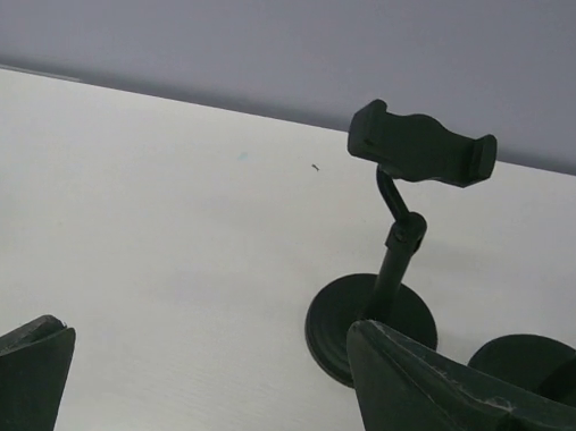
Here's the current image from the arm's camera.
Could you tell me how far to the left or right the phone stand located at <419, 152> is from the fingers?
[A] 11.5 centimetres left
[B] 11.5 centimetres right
B
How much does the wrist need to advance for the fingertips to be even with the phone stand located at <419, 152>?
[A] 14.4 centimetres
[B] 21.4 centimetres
A
